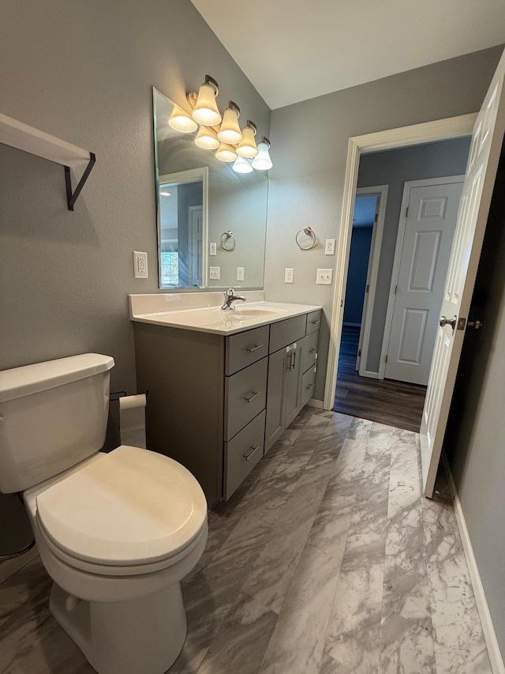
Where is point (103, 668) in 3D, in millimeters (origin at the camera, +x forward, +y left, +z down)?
(725, 392, 873)

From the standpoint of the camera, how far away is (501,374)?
1059 mm

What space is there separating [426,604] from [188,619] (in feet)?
2.63

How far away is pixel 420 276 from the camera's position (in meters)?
2.73

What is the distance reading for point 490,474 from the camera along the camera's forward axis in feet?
3.36

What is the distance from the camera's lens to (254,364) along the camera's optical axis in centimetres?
127

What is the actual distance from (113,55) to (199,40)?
64 cm

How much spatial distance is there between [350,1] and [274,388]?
6.38ft

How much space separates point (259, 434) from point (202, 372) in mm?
515

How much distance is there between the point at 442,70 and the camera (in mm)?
1646

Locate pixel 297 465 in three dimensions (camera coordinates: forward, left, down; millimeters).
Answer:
(1626, -264, 756)

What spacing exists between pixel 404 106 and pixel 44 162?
2.07 m

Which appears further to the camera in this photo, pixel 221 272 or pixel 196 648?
pixel 221 272

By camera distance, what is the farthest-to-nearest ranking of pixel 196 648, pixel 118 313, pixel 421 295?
pixel 421 295, pixel 118 313, pixel 196 648

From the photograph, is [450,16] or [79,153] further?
[450,16]

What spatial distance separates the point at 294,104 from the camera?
208cm

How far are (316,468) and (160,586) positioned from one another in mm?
1157

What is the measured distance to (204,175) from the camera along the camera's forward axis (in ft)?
5.39

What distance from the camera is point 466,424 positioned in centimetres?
141

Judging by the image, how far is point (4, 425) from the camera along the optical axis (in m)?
0.75

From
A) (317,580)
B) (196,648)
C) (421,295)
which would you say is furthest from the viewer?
(421,295)

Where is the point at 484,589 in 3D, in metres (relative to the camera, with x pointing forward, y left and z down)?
(0.94, -0.79, 0.86)

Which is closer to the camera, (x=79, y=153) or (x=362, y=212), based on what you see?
(x=79, y=153)
